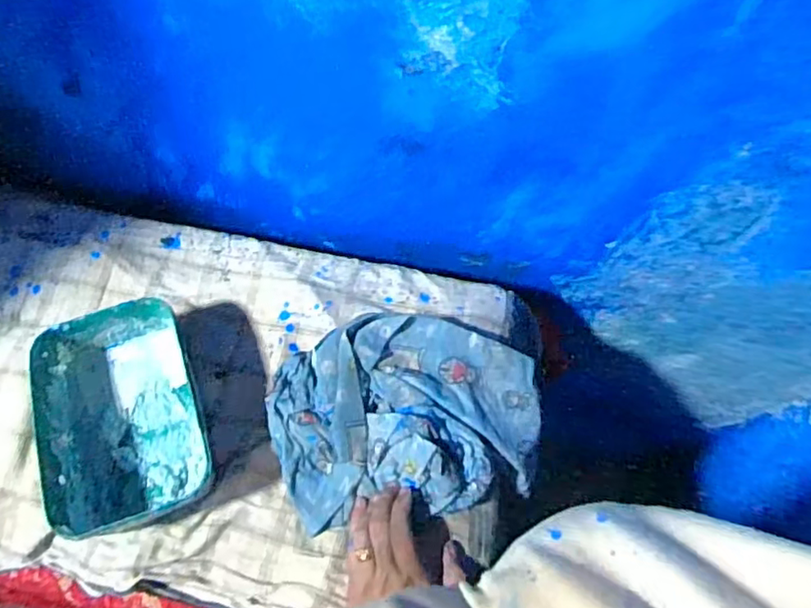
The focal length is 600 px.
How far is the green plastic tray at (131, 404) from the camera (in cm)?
58.3
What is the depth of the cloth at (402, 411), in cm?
60.3
